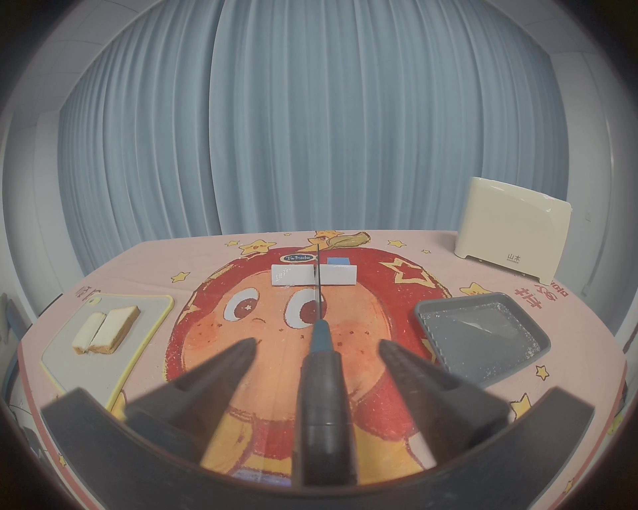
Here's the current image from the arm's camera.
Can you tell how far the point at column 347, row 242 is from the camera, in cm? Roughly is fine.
37 centimeters
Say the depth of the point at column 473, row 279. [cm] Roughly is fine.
22 centimeters
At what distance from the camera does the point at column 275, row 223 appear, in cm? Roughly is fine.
93 centimeters
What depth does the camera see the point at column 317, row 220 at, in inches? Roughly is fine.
34 inches
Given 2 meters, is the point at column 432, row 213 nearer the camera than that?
Yes
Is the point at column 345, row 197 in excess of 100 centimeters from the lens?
No
